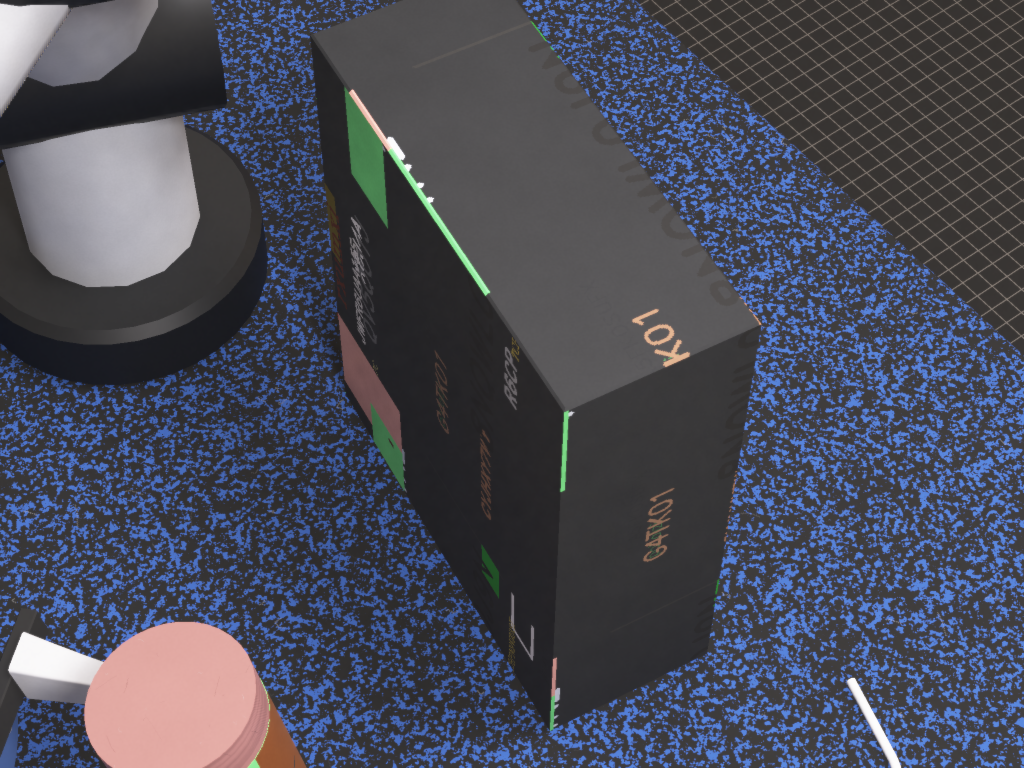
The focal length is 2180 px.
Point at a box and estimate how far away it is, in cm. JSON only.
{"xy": [532, 343], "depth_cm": 62.9}
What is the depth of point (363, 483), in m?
0.842
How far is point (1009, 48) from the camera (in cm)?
226.1
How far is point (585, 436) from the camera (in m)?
0.632
